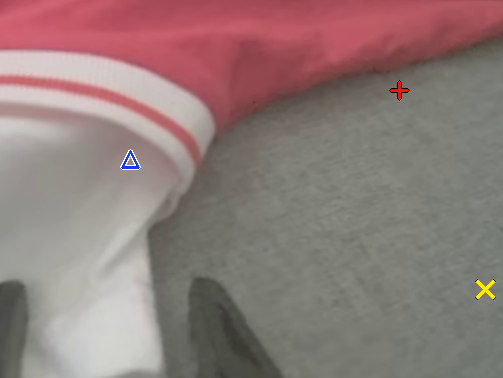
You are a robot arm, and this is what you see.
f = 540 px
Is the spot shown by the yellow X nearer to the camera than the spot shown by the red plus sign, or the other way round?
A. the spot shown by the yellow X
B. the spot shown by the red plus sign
A. the spot shown by the yellow X
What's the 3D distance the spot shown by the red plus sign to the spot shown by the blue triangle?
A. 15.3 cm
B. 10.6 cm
B. 10.6 cm
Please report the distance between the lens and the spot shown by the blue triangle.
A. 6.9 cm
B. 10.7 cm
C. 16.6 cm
B. 10.7 cm
